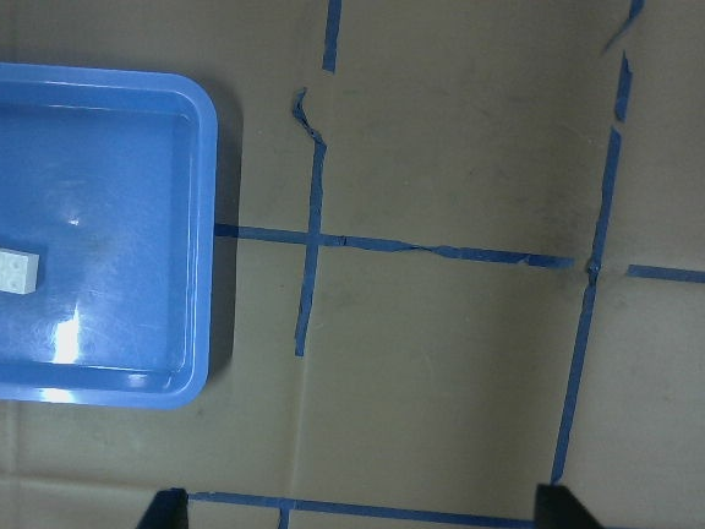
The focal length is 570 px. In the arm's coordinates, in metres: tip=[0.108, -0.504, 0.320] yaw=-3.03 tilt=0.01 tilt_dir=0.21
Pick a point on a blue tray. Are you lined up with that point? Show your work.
Blue tray: at (83, 168)
Where the gripper would land: (335, 326)
Error right in the picture ~ -0.204 m
Error up in the picture ~ 0.135 m
Picture right, in the arm's axes = (cos(yaw), sin(yaw)) = (cos(-3.03), sin(-3.03)) = (-0.994, -0.111)
Picture up, in the arm's axes = (-sin(yaw), cos(yaw)) = (0.111, -0.994)
Move = error right * picture right + error up * picture up = -0.204 * (-0.994, -0.111) + 0.135 * (0.111, -0.994) = (0.218, -0.112) m
Target = tip + move = (0.108, -0.504) + (0.218, -0.112) = (0.326, -0.616) m
Distance to move = sqrt(0.218**2 + (-0.112)**2) = 0.245 m
Lined up (within 0.02 m)? 0.245 >= 0.02, so no
